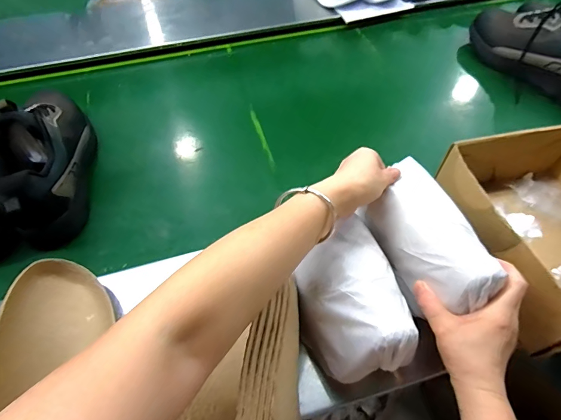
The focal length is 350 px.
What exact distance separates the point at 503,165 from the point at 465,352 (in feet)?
1.103

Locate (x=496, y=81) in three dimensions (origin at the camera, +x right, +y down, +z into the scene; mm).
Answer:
(458, -274, 780)

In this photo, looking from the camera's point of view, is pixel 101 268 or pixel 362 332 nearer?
pixel 362 332

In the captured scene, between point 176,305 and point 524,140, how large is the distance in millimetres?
528

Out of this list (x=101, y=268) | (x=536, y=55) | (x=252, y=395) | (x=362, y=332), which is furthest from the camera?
(x=536, y=55)

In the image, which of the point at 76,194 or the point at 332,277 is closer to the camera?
the point at 332,277

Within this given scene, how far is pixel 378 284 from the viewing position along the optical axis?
0.369 m

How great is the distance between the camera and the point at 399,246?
415mm

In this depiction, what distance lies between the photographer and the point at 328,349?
15.06 inches

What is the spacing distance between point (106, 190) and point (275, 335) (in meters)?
0.416

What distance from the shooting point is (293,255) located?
0.327m

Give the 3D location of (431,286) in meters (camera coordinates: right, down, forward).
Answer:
(0.158, 0.081, 0.384)

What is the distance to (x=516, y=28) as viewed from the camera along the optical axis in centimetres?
75.2

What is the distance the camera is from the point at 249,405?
294mm

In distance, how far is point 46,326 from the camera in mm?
393

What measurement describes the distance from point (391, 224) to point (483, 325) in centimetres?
13.8

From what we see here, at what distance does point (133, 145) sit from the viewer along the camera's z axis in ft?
2.157

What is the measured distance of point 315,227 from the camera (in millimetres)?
343

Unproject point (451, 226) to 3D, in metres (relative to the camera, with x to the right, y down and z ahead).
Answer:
(0.186, 0.018, 0.397)

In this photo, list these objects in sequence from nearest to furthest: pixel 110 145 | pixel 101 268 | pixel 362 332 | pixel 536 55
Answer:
1. pixel 362 332
2. pixel 101 268
3. pixel 110 145
4. pixel 536 55

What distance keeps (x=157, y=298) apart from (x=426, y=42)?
980 mm

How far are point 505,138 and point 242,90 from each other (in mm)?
485

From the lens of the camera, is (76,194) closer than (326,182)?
No
